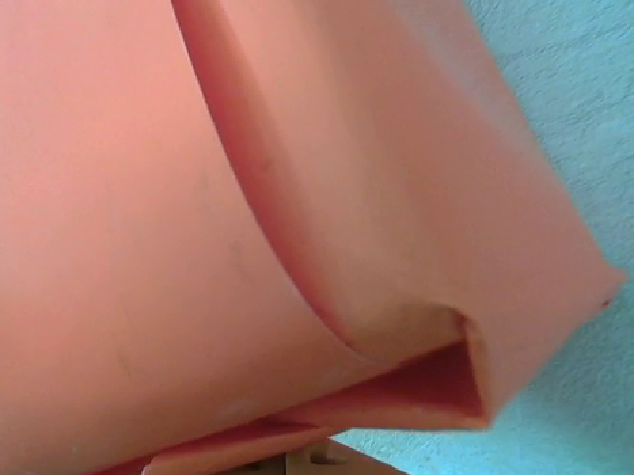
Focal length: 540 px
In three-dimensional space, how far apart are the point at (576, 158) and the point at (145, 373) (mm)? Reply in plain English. I get 81 mm.
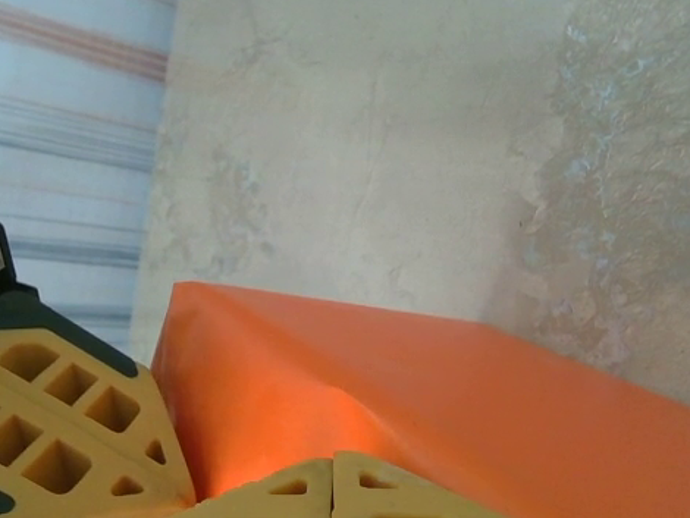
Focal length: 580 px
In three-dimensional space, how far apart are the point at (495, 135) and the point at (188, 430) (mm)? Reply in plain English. I get 195 mm.
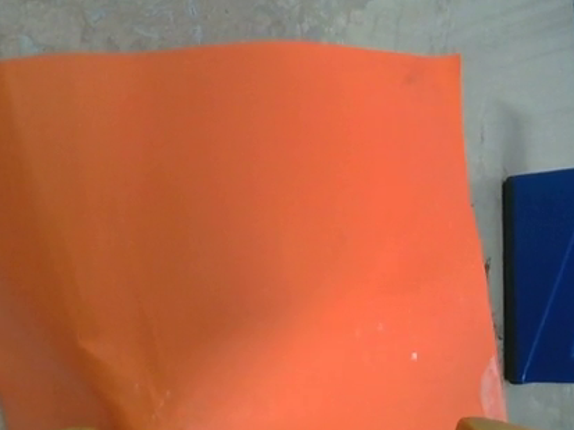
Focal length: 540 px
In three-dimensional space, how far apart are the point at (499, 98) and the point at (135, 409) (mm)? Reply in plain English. I get 398 mm.
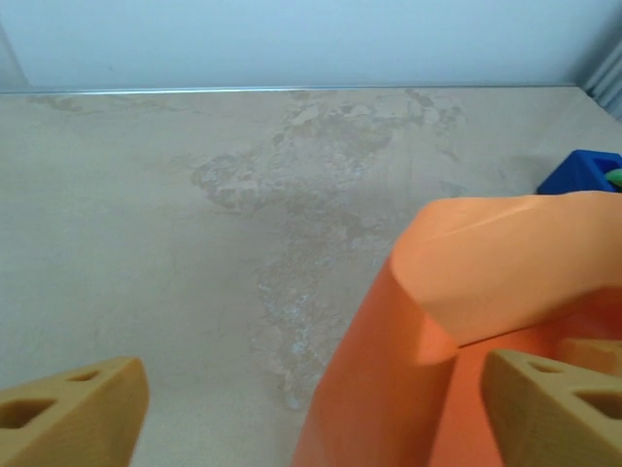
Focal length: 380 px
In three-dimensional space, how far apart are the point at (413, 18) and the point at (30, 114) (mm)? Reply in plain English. I get 502 mm.
